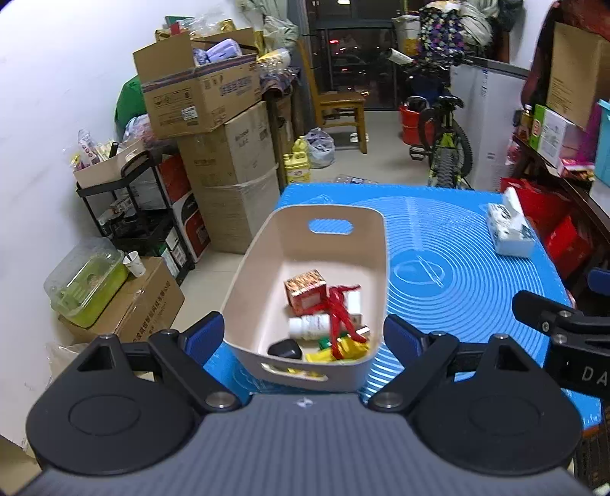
**To tow the black shelf cart closer to the centre of the photo, which side of it should the rope be tied to, right or left?**
right

**If a person described the white bottle seen at (310,327) as being to the left of the black shelf cart here, did they make an error?**
yes

**With y growing downward, would a filter keeping objects whose y is greater than the y of the black shelf cart keep the white bottle seen at (310,327)?**
yes

